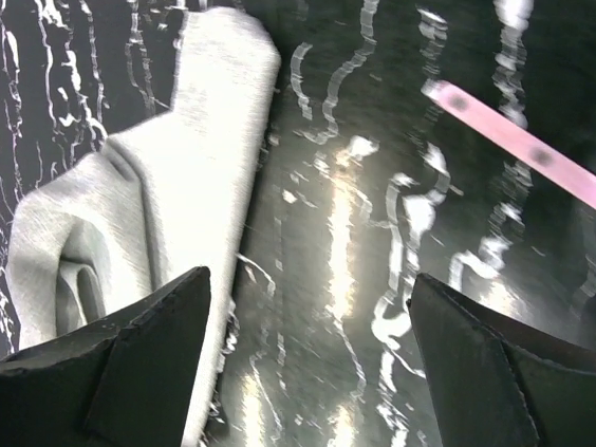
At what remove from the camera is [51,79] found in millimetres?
331

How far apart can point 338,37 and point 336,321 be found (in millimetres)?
169

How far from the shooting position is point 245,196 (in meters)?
0.264

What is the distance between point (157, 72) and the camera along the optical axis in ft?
0.923

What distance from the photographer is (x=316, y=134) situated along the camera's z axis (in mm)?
241

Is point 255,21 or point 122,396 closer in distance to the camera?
point 122,396

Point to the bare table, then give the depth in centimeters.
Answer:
(338, 287), 25.8 centimeters

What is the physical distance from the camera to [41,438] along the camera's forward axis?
0.201 ft

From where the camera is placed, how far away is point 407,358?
0.815 feet

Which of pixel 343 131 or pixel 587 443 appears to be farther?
pixel 343 131

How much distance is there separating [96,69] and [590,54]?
0.306 metres

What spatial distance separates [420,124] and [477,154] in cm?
3.3

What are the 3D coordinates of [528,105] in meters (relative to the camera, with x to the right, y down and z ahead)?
(0.108, -0.055, 0.189)

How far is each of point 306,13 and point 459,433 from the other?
0.212 m

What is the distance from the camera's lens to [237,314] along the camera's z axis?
0.302 metres

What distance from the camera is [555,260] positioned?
0.653 feet

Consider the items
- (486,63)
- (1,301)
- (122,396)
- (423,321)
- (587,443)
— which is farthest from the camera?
(1,301)

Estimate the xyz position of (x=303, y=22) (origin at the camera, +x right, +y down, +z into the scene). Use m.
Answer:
(0.003, -0.111, 0.228)
